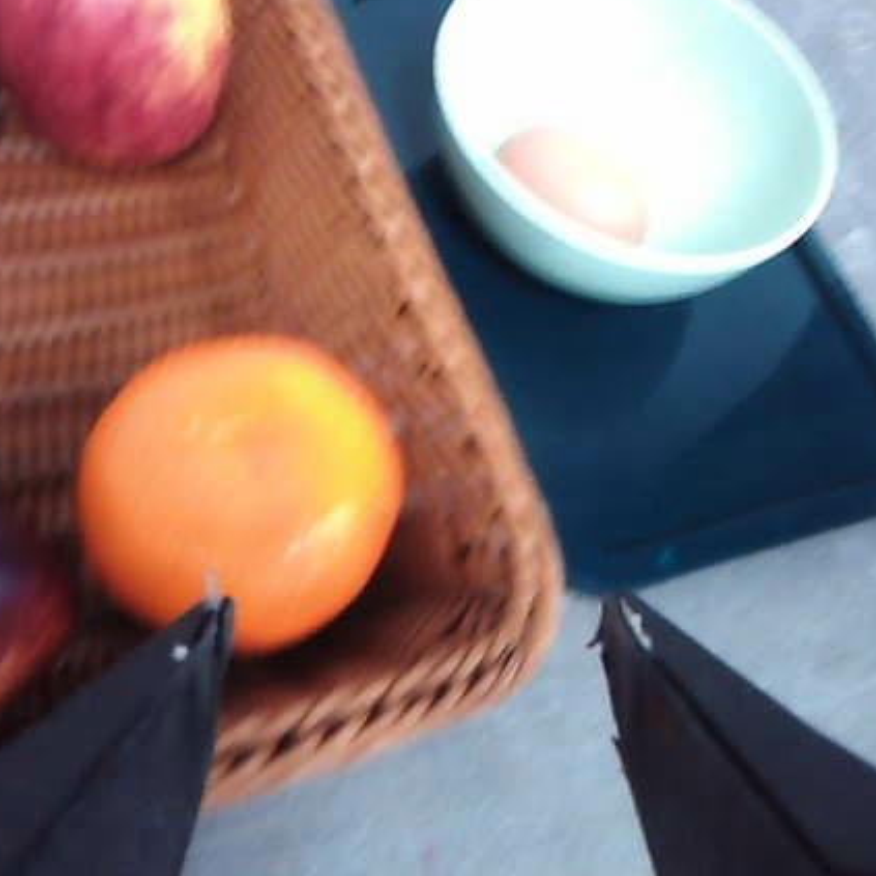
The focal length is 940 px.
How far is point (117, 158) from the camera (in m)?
0.288
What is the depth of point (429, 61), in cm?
38.0
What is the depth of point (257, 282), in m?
0.303
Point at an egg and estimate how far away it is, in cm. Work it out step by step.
Location: (558, 164)
Edges: (515, 135), (646, 222)
Apparent span = sqrt((646 - 515)^2 + (222 - 135)^2) = 157 px
Physical span: about 6.0 cm
Depth = focal length * physical span / apparent span = 940 * 6.0 / 157 = 35.9 cm
